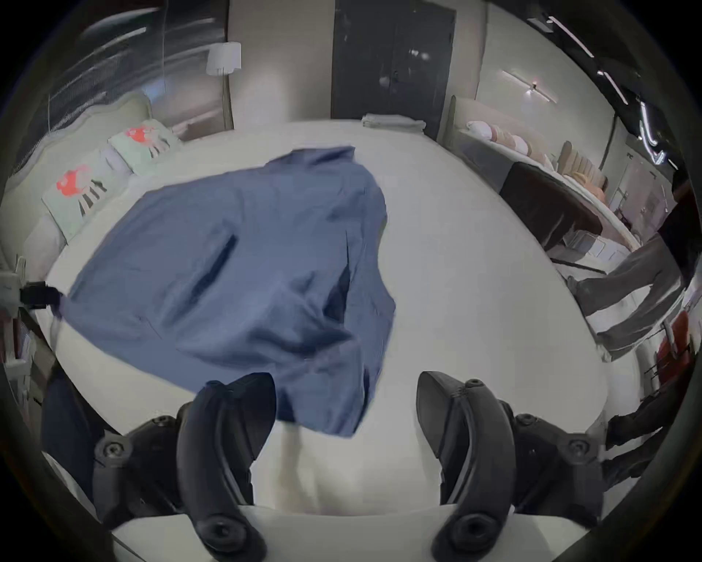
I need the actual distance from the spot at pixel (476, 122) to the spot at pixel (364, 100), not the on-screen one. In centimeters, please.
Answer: 140.6
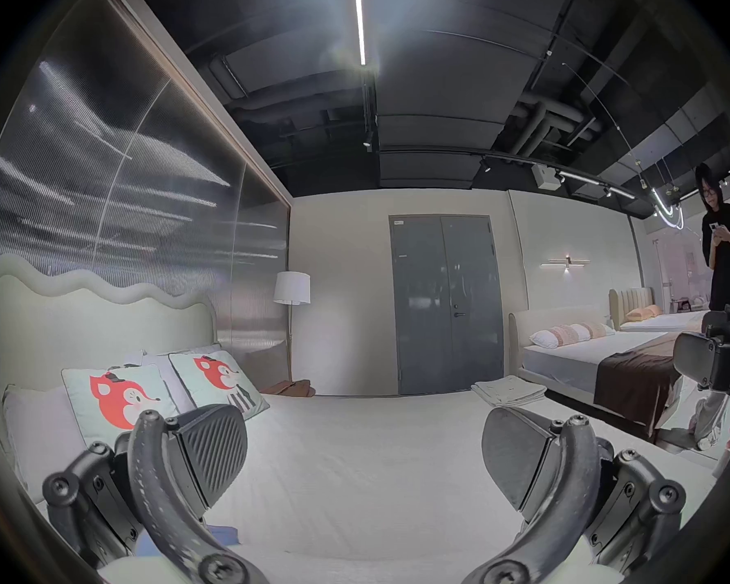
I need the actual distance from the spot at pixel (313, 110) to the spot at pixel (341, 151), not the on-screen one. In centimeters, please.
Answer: 93.7
